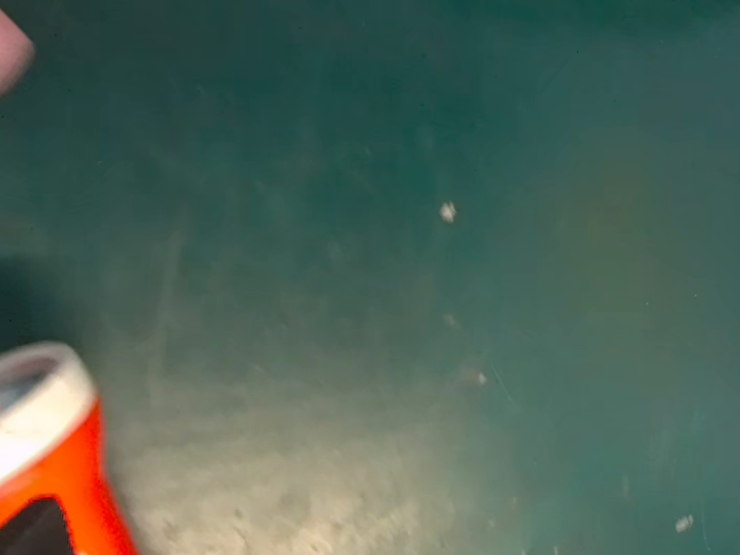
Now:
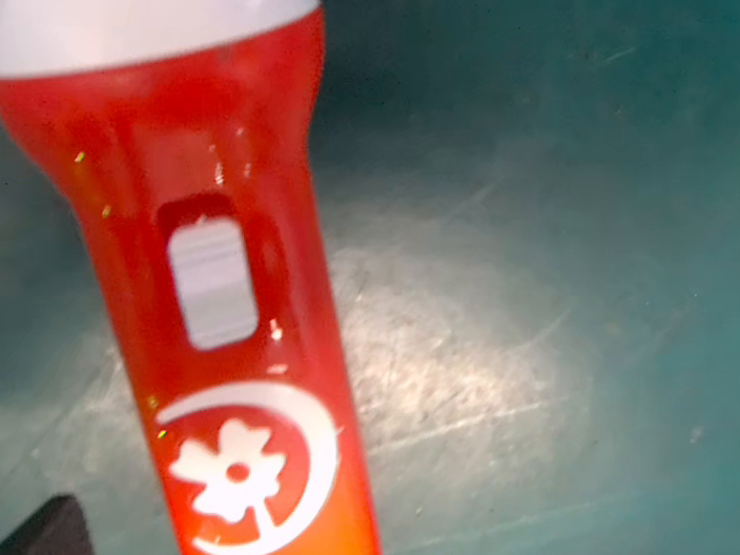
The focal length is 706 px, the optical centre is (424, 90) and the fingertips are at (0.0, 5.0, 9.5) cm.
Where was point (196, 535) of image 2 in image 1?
out of view
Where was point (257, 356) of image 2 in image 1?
out of view
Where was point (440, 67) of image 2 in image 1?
[193, 368]
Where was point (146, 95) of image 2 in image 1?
out of view
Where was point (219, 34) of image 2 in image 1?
[35, 449]
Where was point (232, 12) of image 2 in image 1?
[41, 433]
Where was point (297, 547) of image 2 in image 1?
out of view
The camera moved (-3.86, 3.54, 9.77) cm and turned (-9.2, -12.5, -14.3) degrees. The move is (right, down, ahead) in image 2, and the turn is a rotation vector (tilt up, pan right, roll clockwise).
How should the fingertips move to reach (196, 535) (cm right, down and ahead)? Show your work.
Match in image 1: out of view, so can't triangulate
Depth ~ 10.7 cm
Right of the camera ~ -3.5 cm
Down from the camera ~ 6.3 cm
From the fingertips = (right, down, depth) - fingertips = (-3.5, 6.3, 10.7) - (0.0, 5.0, 9.5) = (-3.5, 1.3, 1.2) cm
If I closed now, would that point be between the fingertips? maybe
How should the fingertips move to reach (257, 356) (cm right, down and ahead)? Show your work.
Match in image 1: out of view, so can't triangulate
Depth ~ 10.2 cm
Right of the camera ~ -2.4 cm
Down from the camera ~ 3.6 cm
From the fingertips = (right, down, depth) - fingertips = (-2.4, 3.6, 10.2) - (0.0, 5.0, 9.5) = (-2.4, -1.4, 0.7) cm
If I closed now, would that point be between the fingertips? maybe
